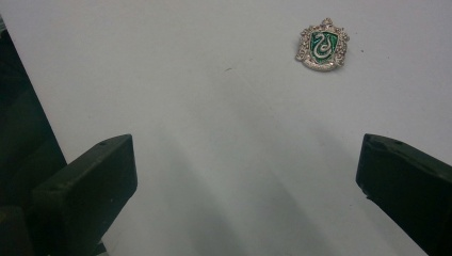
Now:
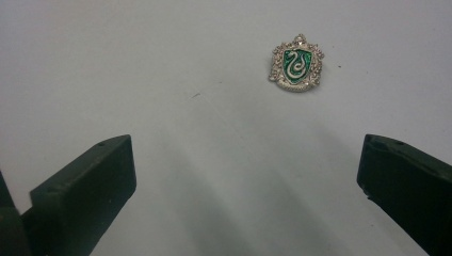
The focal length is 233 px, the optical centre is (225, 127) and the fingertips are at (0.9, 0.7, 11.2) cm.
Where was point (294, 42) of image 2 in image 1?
[322, 25]
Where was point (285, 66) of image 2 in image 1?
[312, 47]
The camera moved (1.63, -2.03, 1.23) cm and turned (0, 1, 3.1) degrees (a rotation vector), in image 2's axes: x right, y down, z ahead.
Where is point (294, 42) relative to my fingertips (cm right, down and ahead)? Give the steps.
Match in image 1: (322, 25)
Lens distortion: small
Without the rotation = (322, 25) rotated by (0, -1, -3.1) degrees = (312, 21)
Shift in y = 21 - 42 = -21 px
Pixels from centre = 21 - 127 = -106 px
Depth = (focal length * move down - pixels from centre * move ahead) / shift = (233 * (-2.03) - (-106) * 1.23) / (-21) = (-472.99 - (-130.38)) / (-21) = -342.61 / (-21) = 16.3 cm
Right of the camera = (x - centre x) * depth / focal length = (294 - 225) * 16.3 / 233 = 4.8 cm
Down from the camera = (y - centre y) * depth / focal length = (42 - 127) * 16.3 / 233 = -5.9 cm
Offset = (right, down, depth) - fingertips = (4.8, -5.9, 16.3) - (0.9, 0.7, 11.2) = (3.9, -6.6, 5.1) cm
Between the fingers? no
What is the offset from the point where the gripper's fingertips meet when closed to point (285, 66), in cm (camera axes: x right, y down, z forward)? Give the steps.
Match in image 1: (312, 47)
Lens distortion: small
Without the rotation = (312, 47) rotated by (0, -1, -3.1) degrees = (303, 43)
Shift in y = 43 - 66 = -23 px
Pixels from centre = 43 - 127 = -84 px
Depth = (focal length * move down - pixels from centre * move ahead) / shift = (233 * (-2.03) - (-84) * 1.23) / (-23) = (-472.99 - (-103.32)) / (-23) = -369.67 / (-23) = 16.1 cm
Right of the camera = (x - centre x) * depth / focal length = (285 - 225) * 16.1 / 233 = 4.1 cm
Down from the camera = (y - centre y) * depth / focal length = (66 - 127) * 16.1 / 233 = -4.2 cm
Offset = (right, down, depth) - fingertips = (4.1, -4.2, 16.1) - (0.9, 0.7, 11.2) = (3.2, -4.9, 4.9) cm
Between the fingers? no
